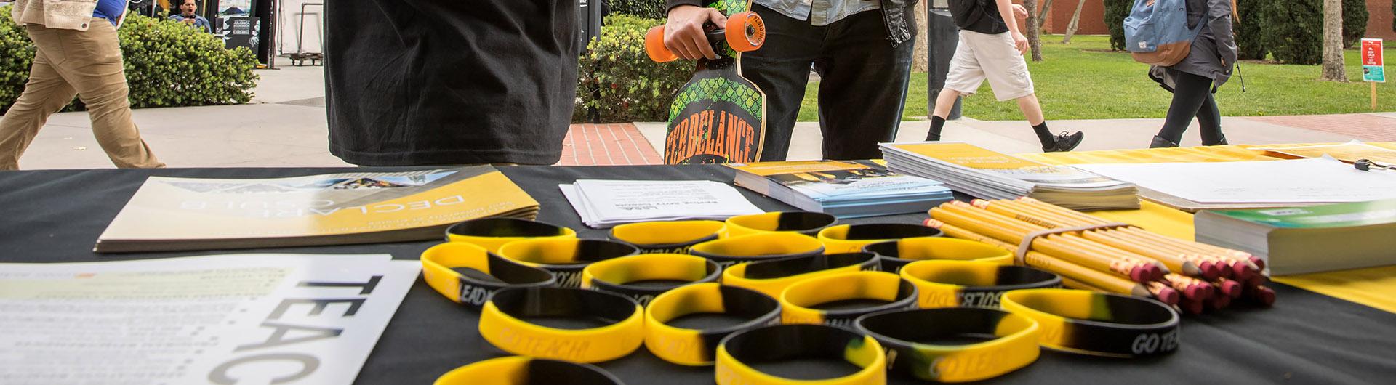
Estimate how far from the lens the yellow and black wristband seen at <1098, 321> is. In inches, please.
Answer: around 21.3 inches
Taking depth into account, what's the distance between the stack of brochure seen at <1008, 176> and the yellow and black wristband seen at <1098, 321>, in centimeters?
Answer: around 31.9 centimeters
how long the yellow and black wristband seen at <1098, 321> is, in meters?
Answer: around 0.073 meters
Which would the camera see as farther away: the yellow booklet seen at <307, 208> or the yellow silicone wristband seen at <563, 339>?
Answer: the yellow booklet
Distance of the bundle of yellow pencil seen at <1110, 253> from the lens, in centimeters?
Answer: around 59.7 centimeters
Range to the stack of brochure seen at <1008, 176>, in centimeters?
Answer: around 85.2 centimeters
